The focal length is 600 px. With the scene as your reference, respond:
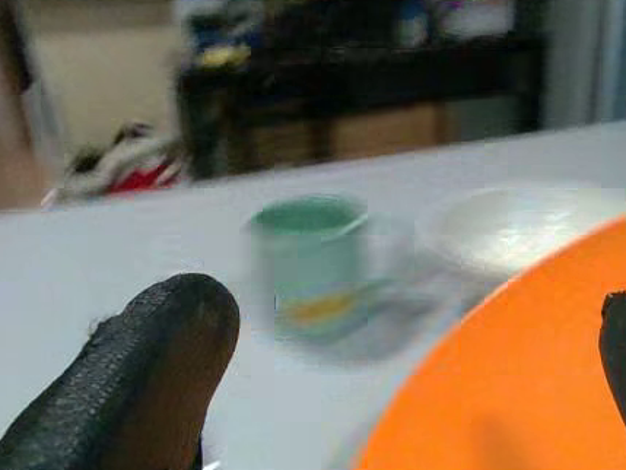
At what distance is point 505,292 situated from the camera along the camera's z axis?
0.238 m

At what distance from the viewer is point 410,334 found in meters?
0.396

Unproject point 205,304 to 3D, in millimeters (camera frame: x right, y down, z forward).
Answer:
(-16, 10, 89)

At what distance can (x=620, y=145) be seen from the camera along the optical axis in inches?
31.87

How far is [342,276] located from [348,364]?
0.056 m

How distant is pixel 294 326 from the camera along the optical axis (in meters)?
0.393

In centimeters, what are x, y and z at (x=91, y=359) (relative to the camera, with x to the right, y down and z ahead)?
(-2.6, 1.5, 7.1)

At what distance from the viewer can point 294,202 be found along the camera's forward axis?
1.413ft

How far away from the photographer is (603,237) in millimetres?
238

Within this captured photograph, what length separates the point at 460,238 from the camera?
0.438 metres

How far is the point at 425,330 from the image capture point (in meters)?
0.400

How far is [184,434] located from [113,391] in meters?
0.016

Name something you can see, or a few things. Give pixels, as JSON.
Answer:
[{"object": "plate", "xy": [558, 419]}]
